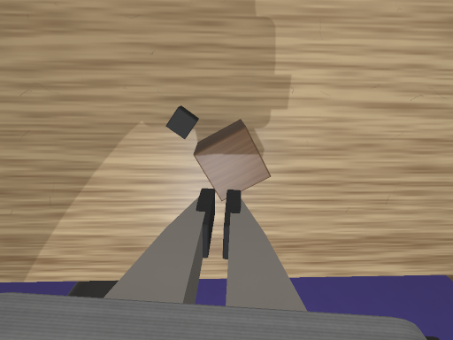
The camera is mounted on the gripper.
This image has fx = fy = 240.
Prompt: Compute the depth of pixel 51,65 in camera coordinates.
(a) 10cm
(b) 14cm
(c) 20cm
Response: c

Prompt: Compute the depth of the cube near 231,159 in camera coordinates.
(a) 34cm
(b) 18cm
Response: b

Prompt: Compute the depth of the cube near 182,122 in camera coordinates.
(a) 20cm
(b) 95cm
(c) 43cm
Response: a

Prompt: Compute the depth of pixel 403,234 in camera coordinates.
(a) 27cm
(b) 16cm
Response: a

